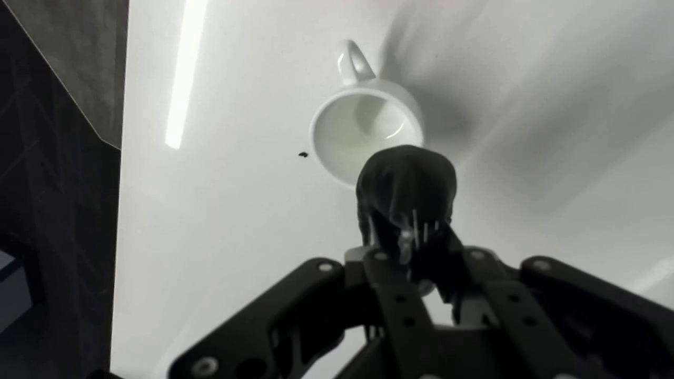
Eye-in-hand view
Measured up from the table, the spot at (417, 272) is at 118 mm.
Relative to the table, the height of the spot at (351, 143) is 20 mm.
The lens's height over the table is 221 mm.
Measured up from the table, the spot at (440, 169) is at 87 mm.
